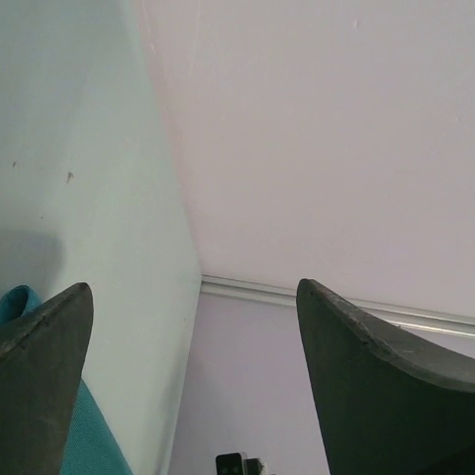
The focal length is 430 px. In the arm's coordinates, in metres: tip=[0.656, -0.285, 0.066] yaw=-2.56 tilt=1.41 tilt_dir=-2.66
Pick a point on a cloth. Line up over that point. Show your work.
Cloth: at (94, 457)
Where the gripper would land: (63, 272)
Gap right in the image ~ -0.047 m (measured parallel to the ground, though from here the point appears right of the landing spot)
Gap up in the image ~ -0.108 m
Image right, in the arm's axes = (cos(yaw), sin(yaw)) = (cos(-2.56), sin(-2.56)) = (-0.836, -0.549)
Image up, in the arm's axes = (-sin(yaw), cos(yaw)) = (0.549, -0.836)
Move = gap right * image right + gap up * image up = -0.047 * (-0.836, -0.549) + (-0.108) * (0.549, -0.836) = (-0.020, 0.116) m
Goal = tip + move = (0.656, -0.285) + (-0.020, 0.116) = (0.636, -0.169) m
Distance to move = sqrt((-0.020)**2 + 0.116**2) = 0.118 m
Already lined up (within 0.02 m)? 0.118 >= 0.02, so no
